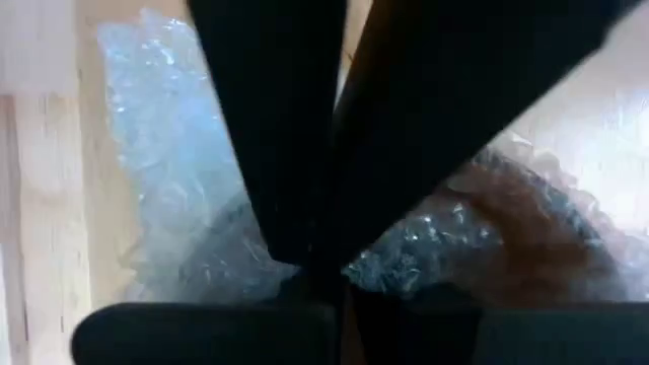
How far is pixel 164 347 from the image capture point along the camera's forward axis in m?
0.036

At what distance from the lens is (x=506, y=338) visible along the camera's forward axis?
36mm

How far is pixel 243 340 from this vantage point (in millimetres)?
36

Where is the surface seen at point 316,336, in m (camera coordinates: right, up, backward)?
(-0.001, -0.017, -0.036)

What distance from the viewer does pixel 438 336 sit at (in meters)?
0.045

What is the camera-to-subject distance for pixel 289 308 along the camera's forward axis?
35mm

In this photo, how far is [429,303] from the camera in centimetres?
5.7

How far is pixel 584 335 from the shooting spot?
0.036m

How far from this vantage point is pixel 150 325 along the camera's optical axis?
0.035m

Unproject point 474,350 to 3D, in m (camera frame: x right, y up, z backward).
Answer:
(0.017, -0.019, -0.037)

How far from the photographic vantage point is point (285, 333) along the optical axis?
1.39 inches

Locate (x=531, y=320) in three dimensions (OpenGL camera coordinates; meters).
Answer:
(0.023, -0.015, -0.036)
